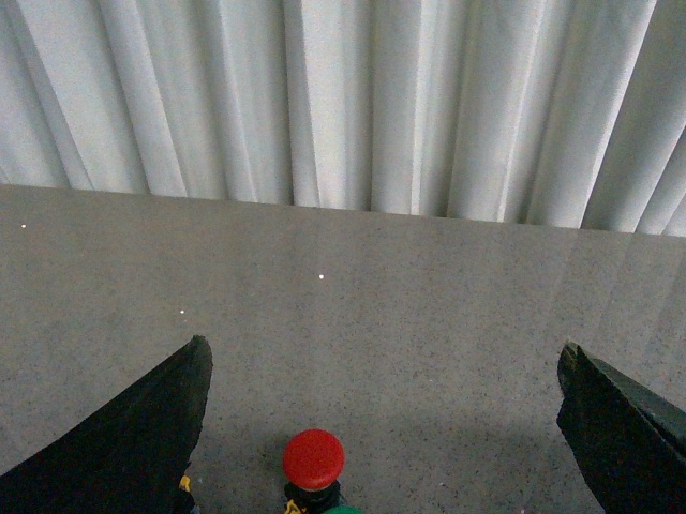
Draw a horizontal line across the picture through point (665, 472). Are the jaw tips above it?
yes
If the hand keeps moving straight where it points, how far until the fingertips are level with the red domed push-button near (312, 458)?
3.5 inches
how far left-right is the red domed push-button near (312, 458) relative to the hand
left by 1.1 inches
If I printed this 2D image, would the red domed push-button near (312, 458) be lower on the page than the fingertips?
yes
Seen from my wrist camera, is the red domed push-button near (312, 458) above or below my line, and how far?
down by 6.4 inches
